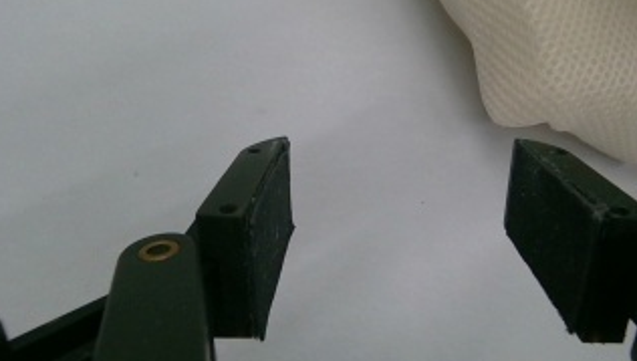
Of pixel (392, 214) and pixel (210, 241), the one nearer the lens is pixel (210, 241).
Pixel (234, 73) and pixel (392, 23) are 86 millimeters apart.
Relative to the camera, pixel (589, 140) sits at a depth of 207 millimeters.
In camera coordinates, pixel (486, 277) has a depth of 183 millimeters.
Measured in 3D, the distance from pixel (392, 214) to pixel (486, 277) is 48 millimeters.
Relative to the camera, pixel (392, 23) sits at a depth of 223 millimeters.
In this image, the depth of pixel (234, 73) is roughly 201 millimeters.
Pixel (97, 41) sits 198 millimeters from the camera.
